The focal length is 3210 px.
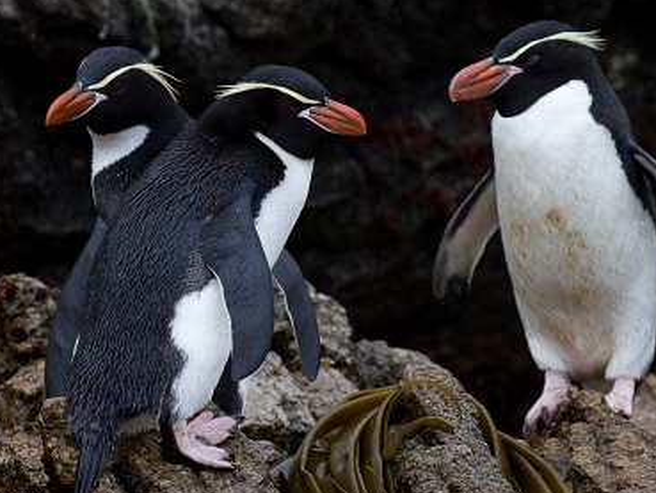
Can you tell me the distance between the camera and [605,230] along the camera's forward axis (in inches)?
430

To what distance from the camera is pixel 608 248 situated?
36.0ft

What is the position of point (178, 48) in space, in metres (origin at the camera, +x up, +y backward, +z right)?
(0.82, -13.35, -0.62)

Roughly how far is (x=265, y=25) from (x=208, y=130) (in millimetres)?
5103

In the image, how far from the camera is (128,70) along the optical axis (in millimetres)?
9400

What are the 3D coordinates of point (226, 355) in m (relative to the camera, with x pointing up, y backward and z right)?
(-0.26, -7.83, -0.25)

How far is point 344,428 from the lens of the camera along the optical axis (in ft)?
28.8

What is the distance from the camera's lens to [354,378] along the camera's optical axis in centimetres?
1061

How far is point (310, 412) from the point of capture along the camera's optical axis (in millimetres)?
9507

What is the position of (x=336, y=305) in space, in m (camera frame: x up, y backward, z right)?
(-0.20, -10.70, 0.03)

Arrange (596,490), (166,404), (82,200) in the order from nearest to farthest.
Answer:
(166,404), (596,490), (82,200)

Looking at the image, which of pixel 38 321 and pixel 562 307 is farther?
pixel 562 307

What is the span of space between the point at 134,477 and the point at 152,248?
1.98 ft

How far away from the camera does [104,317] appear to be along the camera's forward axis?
303 inches

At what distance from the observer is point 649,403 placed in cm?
1227

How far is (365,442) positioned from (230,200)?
0.85 m

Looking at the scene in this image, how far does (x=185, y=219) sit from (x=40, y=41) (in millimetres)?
5058

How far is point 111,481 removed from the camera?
7482 millimetres

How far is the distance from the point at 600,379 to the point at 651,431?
6.54 feet

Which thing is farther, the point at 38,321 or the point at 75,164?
the point at 75,164

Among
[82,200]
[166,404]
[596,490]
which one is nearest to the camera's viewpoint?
[166,404]

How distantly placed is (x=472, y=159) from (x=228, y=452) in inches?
300

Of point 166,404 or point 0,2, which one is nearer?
point 166,404
